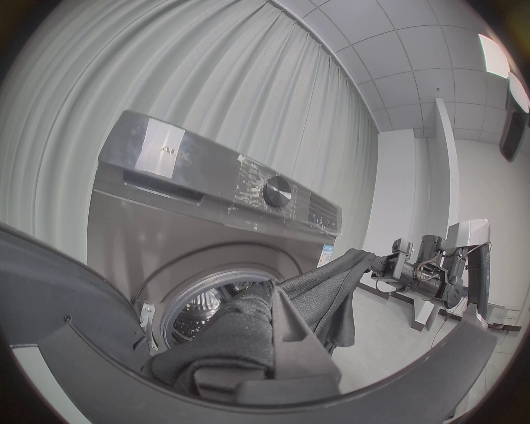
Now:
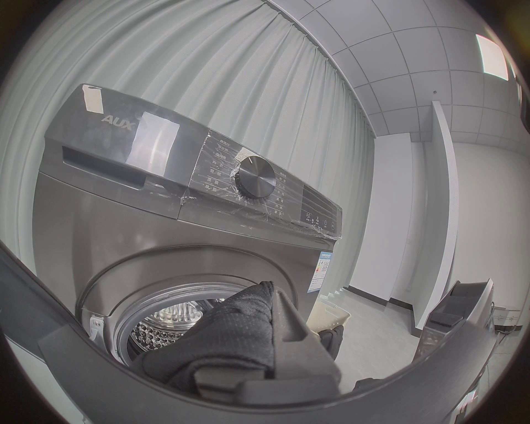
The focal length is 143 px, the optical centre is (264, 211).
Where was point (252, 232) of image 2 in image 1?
[273, 231]
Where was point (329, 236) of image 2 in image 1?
[331, 232]
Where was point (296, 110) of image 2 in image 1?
[301, 111]
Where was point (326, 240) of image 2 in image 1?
[328, 236]
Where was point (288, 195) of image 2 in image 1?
[299, 202]
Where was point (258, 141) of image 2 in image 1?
[266, 143]
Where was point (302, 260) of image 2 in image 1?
[309, 252]
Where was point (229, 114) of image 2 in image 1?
[239, 118]
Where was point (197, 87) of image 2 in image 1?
[208, 93]
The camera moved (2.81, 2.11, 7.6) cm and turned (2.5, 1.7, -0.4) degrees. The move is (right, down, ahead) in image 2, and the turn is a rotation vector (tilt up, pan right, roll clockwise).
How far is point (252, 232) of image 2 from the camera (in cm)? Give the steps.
In image 1: (273, 231)
Lens distortion: small
With the camera's turn undone = (273, 231) rotated by (-2.5, -1.7, 0.4) degrees = (269, 237)
Shift in x = 269 - 252 = 17 px
Pixels from centre = 269 - 264 = 5 px
Depth = (focal length * move right - pixels from centre * move ahead) / shift = (143 * 2.81 - 5 * 7.6) / 17 = (401.83 - 38) / 17 = 363.83 / 17 = 21.4 cm
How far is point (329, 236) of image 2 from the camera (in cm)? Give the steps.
In image 1: (331, 232)
Lens distortion: small
With the camera's turn undone = (331, 232) rotated by (-2.5, -1.7, 0.4) degrees = (326, 239)
Shift in x = 326 - 329 = -3 px, too small to triangulate
Depth ~ 32.3 cm
